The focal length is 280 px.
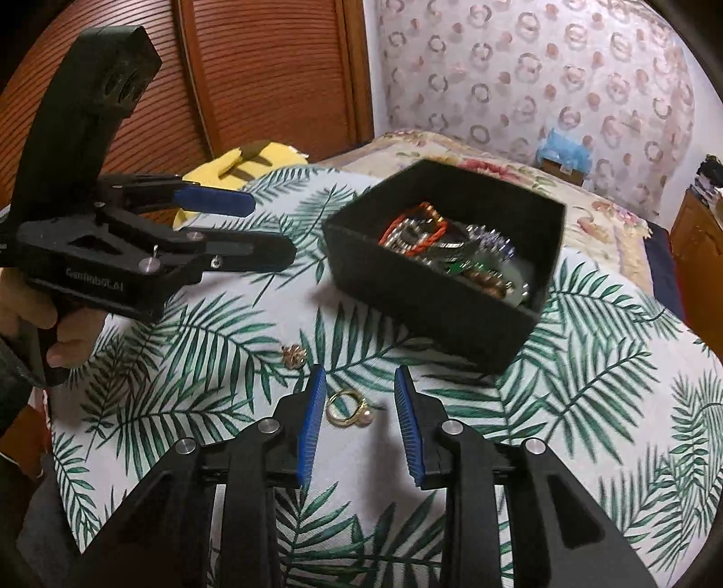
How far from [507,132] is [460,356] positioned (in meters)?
1.997

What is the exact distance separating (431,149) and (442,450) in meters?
1.285

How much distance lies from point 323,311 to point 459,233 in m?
0.109

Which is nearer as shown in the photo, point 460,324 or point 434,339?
point 460,324

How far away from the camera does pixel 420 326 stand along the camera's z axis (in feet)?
0.526

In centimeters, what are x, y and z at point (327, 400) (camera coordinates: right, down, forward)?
(-1.7, 5.2, 14.6)

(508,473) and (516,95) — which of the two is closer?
(508,473)

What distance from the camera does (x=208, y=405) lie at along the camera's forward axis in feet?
0.484

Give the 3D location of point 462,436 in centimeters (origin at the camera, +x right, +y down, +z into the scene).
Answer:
(3.1, 3.9, 7.2)

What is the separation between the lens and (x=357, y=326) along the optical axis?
177mm

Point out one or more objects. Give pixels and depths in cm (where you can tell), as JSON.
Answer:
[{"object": "leaf-print cloth", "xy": [587, 406], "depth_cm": 11.6}, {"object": "gold pearl ring", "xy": [349, 408]}]

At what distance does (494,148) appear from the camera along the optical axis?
1.580m

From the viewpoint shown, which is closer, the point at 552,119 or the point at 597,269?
the point at 597,269

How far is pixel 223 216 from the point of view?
11.95 inches

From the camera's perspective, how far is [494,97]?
130.6cm

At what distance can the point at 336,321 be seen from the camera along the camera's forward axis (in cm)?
18.1

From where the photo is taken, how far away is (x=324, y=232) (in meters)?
0.161

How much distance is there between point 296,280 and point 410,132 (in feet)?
4.314
